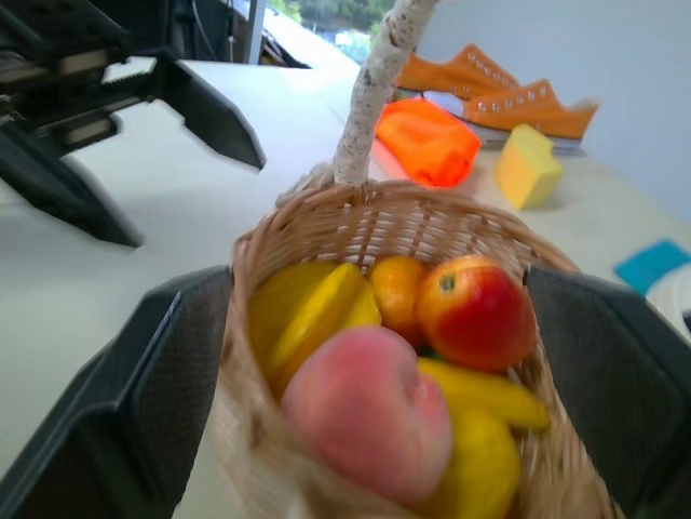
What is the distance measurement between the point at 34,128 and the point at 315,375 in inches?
5.85

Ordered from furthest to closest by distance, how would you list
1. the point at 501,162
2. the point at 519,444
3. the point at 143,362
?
the point at 501,162 → the point at 519,444 → the point at 143,362

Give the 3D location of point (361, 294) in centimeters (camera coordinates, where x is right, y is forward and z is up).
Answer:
(1.3, 25.5, -2.1)

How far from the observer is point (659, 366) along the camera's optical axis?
6.1 cm

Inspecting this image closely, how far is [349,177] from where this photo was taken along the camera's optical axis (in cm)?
22.5

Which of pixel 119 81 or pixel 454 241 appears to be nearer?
pixel 119 81

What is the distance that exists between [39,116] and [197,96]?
0.067 m

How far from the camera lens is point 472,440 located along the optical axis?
19.5 cm

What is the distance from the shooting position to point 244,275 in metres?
0.187

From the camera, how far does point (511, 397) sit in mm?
226

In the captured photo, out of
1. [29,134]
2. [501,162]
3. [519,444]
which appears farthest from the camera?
[501,162]

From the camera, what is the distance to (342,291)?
240mm

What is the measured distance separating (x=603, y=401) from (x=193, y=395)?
72mm

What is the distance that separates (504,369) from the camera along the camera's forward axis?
0.767 ft

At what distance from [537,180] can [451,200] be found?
0.280m

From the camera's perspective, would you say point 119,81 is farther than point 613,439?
Yes

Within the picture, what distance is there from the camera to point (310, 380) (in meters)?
0.166

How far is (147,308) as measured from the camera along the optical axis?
0.071 m

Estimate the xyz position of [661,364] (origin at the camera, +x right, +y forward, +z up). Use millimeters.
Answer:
(46, 60, -15)

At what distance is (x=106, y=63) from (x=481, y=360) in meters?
0.226

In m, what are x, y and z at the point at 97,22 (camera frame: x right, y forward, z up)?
(-0.099, 0.172, 0.097)

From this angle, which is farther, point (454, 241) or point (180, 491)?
point (454, 241)
